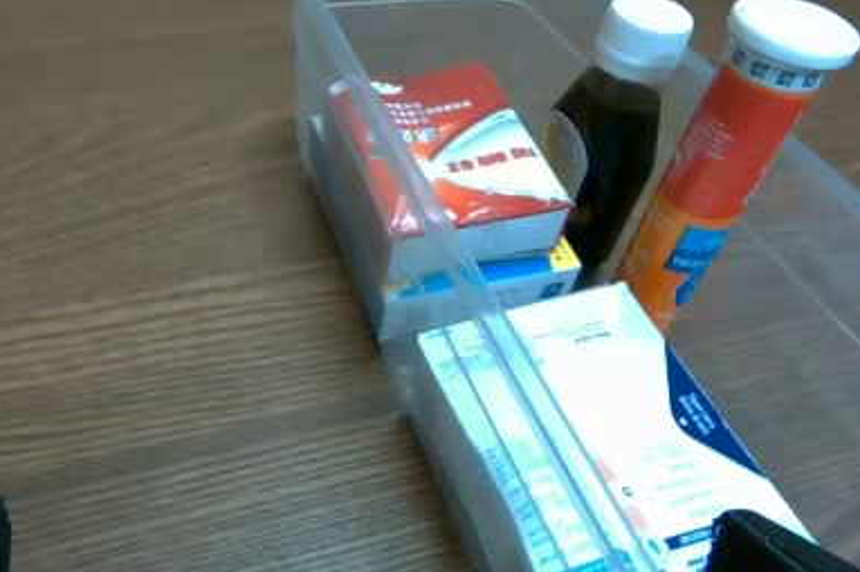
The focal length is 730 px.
If you want to line up with the dark bottle seen at (x=600, y=144), is it a left or a right move?
=> right
What's the forward offset of the dark bottle seen at (x=600, y=144) from the fingertips along the tool axis?
=> 7.7 in
